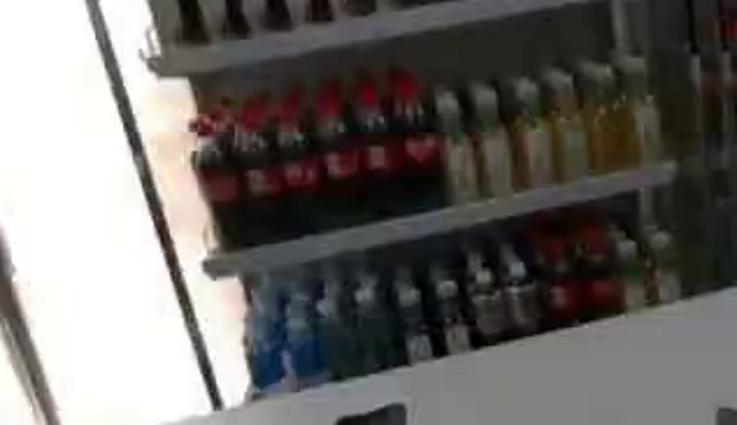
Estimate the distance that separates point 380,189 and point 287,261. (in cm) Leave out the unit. 21.3
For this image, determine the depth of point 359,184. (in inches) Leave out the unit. 56.3
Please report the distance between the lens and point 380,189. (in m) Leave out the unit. 1.435
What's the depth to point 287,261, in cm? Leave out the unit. 144.8
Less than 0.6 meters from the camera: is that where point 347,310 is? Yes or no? No
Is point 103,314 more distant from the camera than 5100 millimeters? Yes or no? No
